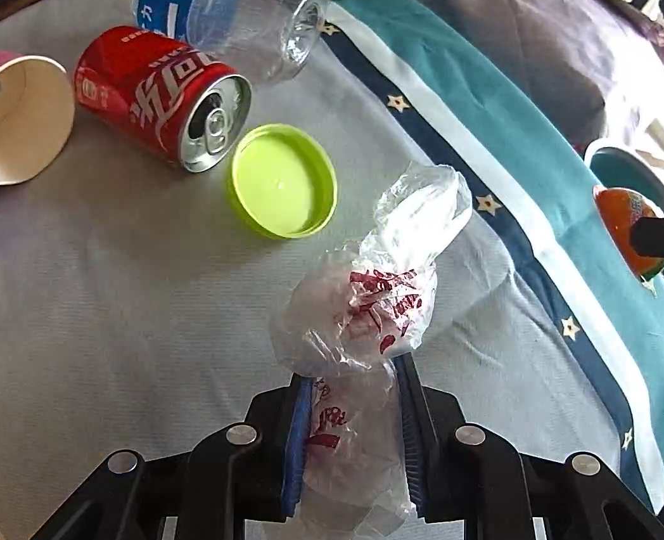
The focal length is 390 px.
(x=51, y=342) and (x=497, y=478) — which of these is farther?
(x=51, y=342)

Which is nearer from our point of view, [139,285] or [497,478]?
[497,478]

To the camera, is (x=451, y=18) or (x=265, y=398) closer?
(x=265, y=398)

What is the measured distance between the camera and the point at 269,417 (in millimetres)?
89

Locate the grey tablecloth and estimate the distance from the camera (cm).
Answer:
(109, 311), 15.8 cm

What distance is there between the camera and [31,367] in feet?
0.46

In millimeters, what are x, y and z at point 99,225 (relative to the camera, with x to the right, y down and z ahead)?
(-120, -22, 174)

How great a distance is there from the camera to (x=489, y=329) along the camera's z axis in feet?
0.61

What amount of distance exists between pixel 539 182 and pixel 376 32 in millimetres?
175

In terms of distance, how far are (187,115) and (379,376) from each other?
13.2 cm

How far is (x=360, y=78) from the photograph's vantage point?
0.24 metres

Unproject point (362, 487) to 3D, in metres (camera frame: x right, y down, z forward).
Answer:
(0.008, 0.059, 0.093)

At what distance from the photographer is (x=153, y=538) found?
6.1 centimetres

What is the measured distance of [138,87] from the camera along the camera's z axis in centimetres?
15.2

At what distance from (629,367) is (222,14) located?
339 millimetres

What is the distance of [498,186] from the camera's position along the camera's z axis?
0.23 m

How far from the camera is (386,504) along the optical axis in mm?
90

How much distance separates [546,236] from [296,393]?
0.20 m
